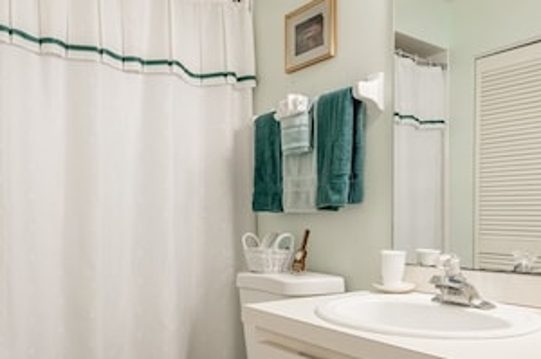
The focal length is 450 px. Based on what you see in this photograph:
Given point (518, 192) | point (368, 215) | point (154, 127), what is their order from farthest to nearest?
point (154, 127) > point (368, 215) > point (518, 192)

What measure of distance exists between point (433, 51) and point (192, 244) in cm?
123

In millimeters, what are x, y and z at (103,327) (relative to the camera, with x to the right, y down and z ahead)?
(-652, 589, 1734)

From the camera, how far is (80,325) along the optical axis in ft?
5.53

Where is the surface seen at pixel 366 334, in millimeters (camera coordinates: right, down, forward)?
(181, 293, 810)

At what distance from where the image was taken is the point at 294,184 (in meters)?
1.79

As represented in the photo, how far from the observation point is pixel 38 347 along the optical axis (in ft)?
5.23

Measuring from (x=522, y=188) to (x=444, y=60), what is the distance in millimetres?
470

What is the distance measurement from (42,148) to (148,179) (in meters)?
0.41

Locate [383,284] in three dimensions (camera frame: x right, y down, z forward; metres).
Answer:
(0.37, 0.34, 1.42)

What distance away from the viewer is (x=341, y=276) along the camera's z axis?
1.68 metres

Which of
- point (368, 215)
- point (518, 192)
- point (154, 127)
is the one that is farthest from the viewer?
point (154, 127)

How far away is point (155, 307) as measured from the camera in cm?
186

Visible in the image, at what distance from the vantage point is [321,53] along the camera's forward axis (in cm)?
182

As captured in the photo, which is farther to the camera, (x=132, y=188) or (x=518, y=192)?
(x=132, y=188)

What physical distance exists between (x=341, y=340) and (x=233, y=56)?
160cm

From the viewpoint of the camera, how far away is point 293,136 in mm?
1767

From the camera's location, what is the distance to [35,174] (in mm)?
1655

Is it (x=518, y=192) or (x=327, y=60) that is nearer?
(x=518, y=192)

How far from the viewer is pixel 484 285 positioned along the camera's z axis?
3.98ft

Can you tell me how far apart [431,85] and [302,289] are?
801 millimetres

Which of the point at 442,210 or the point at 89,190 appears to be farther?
the point at 89,190

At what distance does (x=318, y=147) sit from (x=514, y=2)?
2.47 ft
